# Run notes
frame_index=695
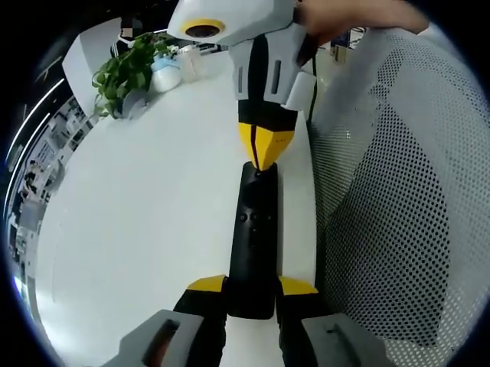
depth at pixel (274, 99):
10.2 cm
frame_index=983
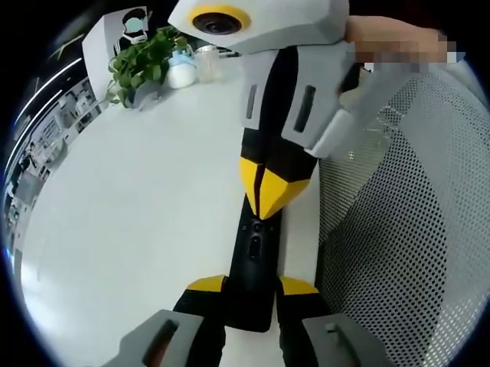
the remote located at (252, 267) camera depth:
11.9 cm
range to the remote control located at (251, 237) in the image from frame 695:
13.2 cm
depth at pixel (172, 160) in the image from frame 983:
21.3 cm
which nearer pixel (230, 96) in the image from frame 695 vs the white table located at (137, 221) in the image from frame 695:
The white table located at (137, 221) in the image from frame 695
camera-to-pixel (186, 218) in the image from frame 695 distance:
16.2 cm
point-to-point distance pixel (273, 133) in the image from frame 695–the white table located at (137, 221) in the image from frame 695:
18.8 cm
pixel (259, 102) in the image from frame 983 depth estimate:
9.5 cm
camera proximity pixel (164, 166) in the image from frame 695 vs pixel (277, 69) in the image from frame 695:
Pixel (277, 69) in the image from frame 695
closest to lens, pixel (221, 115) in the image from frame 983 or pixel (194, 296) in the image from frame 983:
Pixel (194, 296) in the image from frame 983
